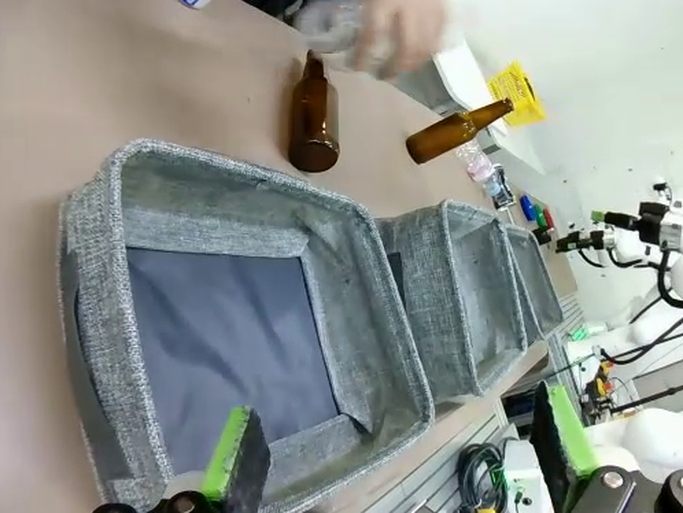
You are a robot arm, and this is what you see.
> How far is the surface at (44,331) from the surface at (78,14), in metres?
Best guess: 0.272 m.
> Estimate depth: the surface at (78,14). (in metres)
Looks like 0.351 m.
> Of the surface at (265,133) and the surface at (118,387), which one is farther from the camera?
I think the surface at (265,133).
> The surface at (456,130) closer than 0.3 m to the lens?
No.
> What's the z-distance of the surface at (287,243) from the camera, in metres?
Close to 0.465 m.
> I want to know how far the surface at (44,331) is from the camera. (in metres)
Depth: 0.257 m.
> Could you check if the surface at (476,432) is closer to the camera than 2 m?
Yes.
